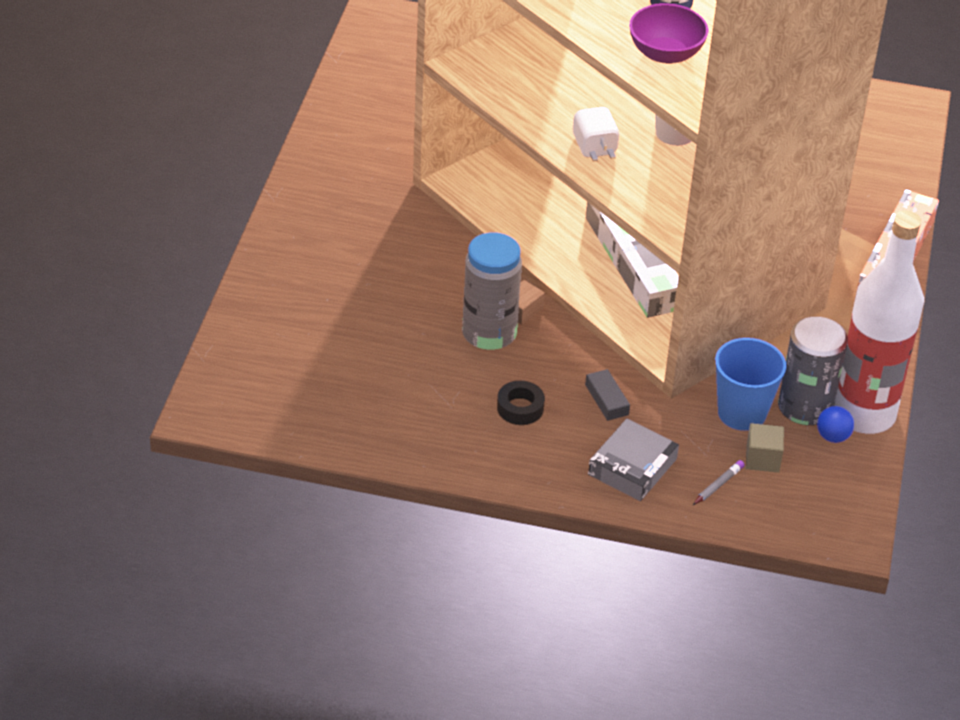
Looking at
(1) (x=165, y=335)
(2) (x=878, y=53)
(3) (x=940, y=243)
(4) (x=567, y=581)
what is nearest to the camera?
(4) (x=567, y=581)

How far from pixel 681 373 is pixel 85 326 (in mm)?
1350

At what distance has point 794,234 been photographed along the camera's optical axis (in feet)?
8.976

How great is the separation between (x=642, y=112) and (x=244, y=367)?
57.3 cm

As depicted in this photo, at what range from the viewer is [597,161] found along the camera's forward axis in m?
2.761

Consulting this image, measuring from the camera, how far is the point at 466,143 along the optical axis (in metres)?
3.035

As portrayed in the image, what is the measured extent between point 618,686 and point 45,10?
1863 mm

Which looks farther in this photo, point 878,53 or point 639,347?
point 878,53

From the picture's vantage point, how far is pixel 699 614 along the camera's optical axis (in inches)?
133.65

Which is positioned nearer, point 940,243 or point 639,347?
point 639,347

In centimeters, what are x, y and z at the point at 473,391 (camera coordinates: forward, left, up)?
(276.7, 0.8, -3.7)

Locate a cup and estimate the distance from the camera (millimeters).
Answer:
(747, 381), 2763 millimeters

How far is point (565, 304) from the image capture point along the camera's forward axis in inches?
112.86

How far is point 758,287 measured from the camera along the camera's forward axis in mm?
2753

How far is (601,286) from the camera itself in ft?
9.461

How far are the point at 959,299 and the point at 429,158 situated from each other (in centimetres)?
126.7

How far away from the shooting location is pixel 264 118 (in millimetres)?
4177

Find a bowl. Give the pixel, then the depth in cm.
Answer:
(668, 32), 262.0 cm

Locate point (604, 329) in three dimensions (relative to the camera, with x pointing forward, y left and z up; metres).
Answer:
(2.828, -0.151, 0.037)
